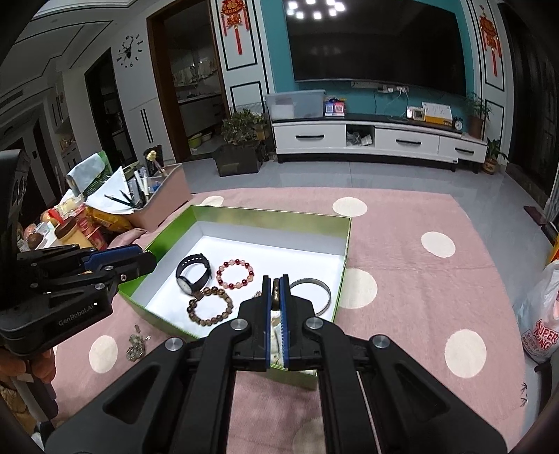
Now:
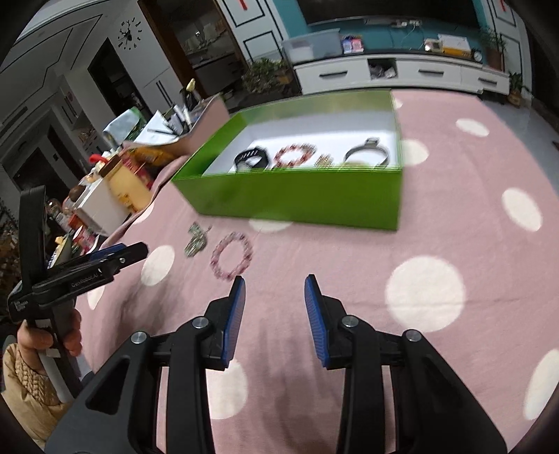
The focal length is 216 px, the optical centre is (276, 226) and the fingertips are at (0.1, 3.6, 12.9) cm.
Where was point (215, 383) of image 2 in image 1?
out of view
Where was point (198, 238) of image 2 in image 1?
[138, 348]
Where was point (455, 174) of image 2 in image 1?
[400, 319]
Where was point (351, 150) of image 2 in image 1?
[296, 282]
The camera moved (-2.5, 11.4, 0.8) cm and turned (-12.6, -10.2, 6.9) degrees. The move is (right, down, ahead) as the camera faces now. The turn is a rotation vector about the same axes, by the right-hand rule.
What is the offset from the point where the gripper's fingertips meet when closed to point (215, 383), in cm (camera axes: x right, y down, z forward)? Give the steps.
Same point in image 1: out of view, so can't triangulate
Estimated depth ≈ 14.7 cm
Right of the camera ≈ -5.5 cm
Down from the camera ≈ 13.9 cm
From the fingertips = (right, down, depth) - fingertips = (-5.5, 13.9, 14.7) - (0.1, 3.6, 12.9) = (-5.6, 10.3, 1.8) cm
Between the fingers? no
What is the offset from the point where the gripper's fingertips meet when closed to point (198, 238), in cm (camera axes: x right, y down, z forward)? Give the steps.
Same point in image 1: (138, 348)
Lens distortion: too large to triangulate
Estimated depth ≈ 26.8 cm
Right of the camera ≈ -10.1 cm
Down from the camera ≈ 1.5 cm
From the fingertips = (right, down, depth) - fingertips = (-10.1, 1.5, 26.8) - (0.1, 3.6, 12.9) = (-10.2, -2.1, 13.9) cm
Between the fingers? no
